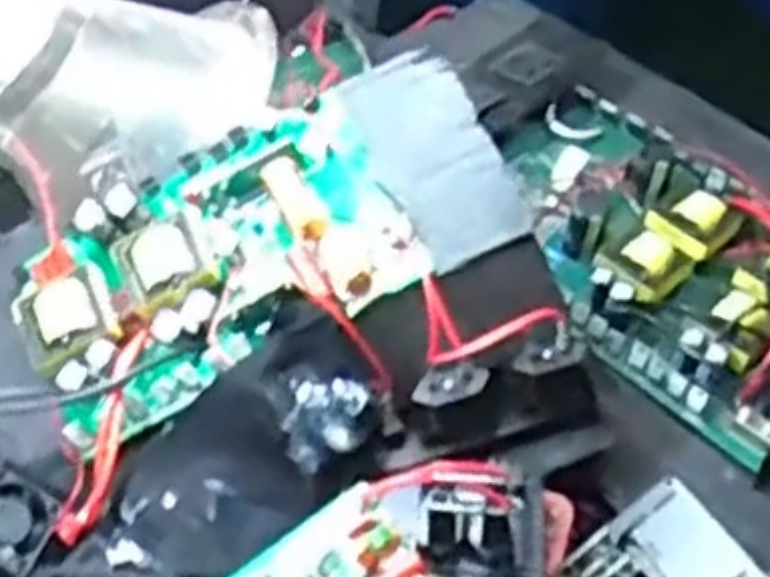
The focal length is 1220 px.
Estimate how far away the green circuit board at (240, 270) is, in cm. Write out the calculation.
Edge pixels: (35, 368), (377, 181)
Physical span ≈ 20.8 cm
Span in the image = sqrt((377 - 35)^2 + (368 - 181)^2) = 390 px
Distance from the camera = focal length * physical span / span in the image = 1220 * 20.8 / 390 = 65.1 cm
